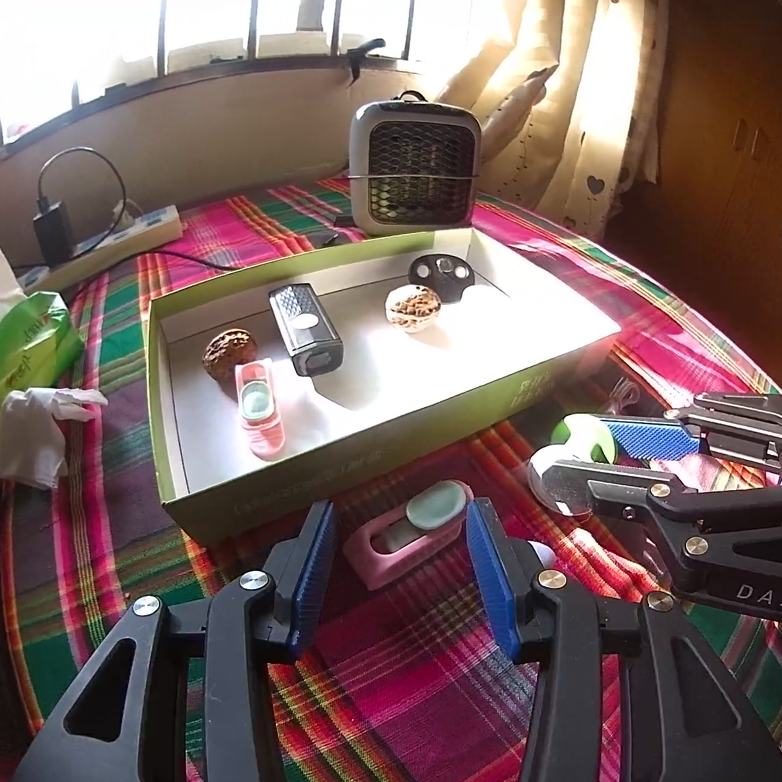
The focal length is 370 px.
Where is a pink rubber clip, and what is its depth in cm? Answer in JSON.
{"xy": [392, 543], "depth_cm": 12.1}
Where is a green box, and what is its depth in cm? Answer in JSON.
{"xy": [560, 335], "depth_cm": 22.9}
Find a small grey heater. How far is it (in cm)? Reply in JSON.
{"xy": [412, 151], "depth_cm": 25.8}
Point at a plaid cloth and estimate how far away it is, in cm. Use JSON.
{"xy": [378, 705], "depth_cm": 9.6}
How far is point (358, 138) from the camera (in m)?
0.248
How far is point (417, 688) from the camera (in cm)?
10.1
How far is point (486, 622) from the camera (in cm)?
11.8
